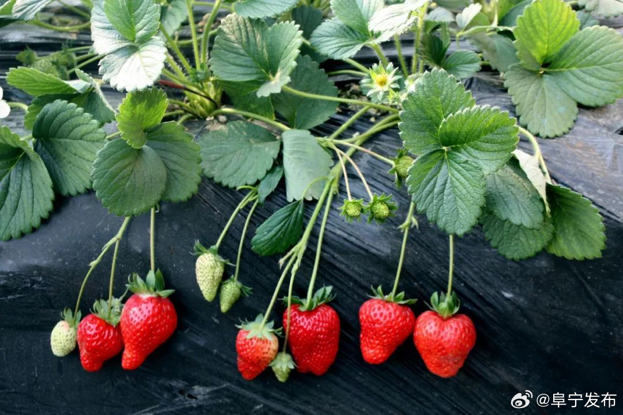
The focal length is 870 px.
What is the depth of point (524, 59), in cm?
50.6
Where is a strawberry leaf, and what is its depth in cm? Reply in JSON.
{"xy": [67, 145], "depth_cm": 49.4}
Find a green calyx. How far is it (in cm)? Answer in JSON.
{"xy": [390, 297], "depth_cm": 48.9}
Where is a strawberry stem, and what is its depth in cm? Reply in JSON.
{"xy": [100, 260], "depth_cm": 52.4}
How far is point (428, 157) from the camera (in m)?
0.446
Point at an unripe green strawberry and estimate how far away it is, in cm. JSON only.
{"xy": [209, 270], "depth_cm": 49.4}
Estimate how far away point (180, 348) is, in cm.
53.0
